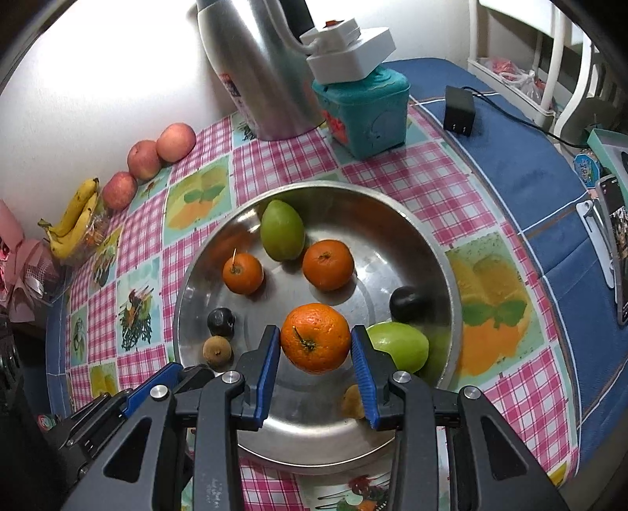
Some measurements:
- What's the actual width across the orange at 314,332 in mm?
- 35 mm.
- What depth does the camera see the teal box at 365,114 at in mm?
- 182 mm.
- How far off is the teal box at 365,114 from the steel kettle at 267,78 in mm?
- 128 mm.
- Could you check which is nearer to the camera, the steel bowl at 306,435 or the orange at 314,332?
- The orange.
